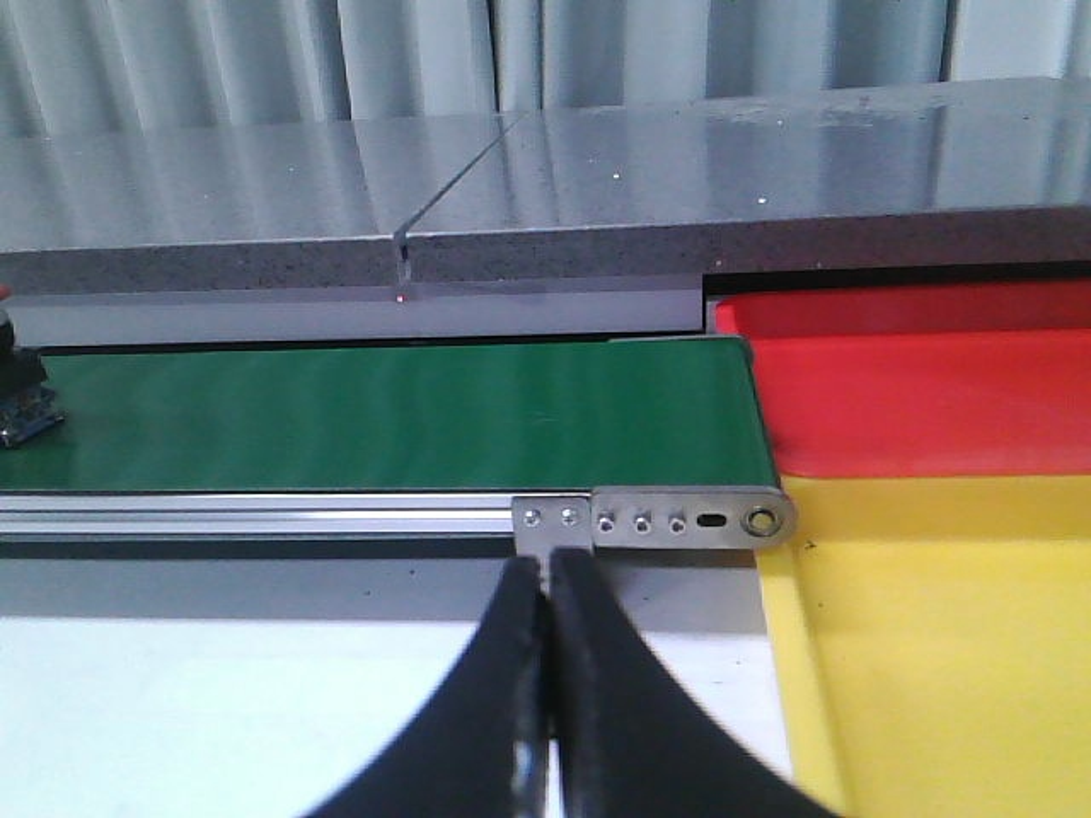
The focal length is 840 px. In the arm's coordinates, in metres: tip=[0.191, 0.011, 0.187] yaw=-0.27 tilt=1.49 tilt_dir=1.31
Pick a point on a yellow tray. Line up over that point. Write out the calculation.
Yellow tray: at (929, 600)
Going straight down, the gripper lands: below the image
Offset right in the image: about 0.144 m
Offset up in the image: about 0.200 m
Image right, in the arm's axes = (cos(yaw), sin(yaw)) = (cos(-0.27), sin(-0.27)) = (0.964, -0.267)
Image up, in the arm's axes = (-sin(yaw), cos(yaw)) = (0.267, 0.964)
Move = offset right * image right + offset up * image up = 0.144 * (0.964, -0.267) + 0.200 * (0.267, 0.964) = (0.192, 0.154) m
Target = tip + move = (0.191, 0.011) + (0.192, 0.154) = (0.383, 0.165) m
Distance to move = sqrt(0.192^2 + 0.154^2) = 0.246 m
Lined up before the move (within 0.02 m)? 0.246 >= 0.02, so no
